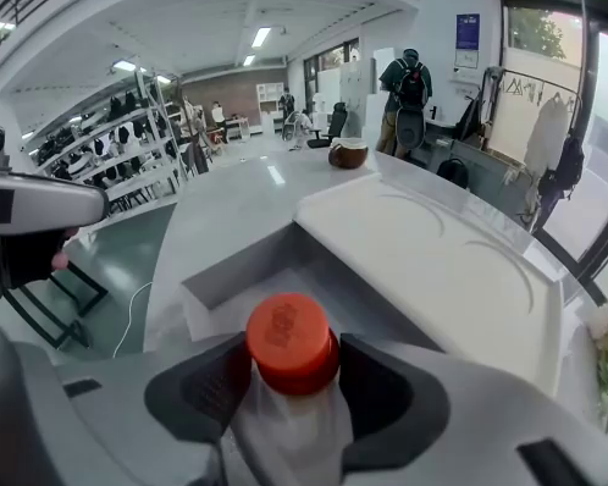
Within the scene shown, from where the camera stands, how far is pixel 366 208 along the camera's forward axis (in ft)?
0.572

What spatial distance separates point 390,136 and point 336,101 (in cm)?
306.5

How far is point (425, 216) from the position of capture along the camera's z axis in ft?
0.549

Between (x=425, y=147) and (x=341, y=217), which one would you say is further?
(x=425, y=147)

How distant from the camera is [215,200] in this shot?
0.347m

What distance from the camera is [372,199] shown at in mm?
186

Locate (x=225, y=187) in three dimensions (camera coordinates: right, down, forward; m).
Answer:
(-0.181, -0.129, 0.395)

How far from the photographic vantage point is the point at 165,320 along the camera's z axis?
0.160 m

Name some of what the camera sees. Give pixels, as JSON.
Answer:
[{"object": "bottle", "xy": [292, 347]}]

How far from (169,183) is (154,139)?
0.695m

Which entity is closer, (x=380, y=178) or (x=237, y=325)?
(x=237, y=325)

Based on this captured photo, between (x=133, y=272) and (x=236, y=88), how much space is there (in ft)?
19.100

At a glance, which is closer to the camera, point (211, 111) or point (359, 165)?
point (359, 165)

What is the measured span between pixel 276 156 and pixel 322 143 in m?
2.917

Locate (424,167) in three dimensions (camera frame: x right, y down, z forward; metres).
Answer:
(1.611, -0.995, 2.144)

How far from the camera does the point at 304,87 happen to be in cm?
469.8

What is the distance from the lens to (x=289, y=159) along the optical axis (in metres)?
0.518

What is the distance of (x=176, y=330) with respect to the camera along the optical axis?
0.504 ft
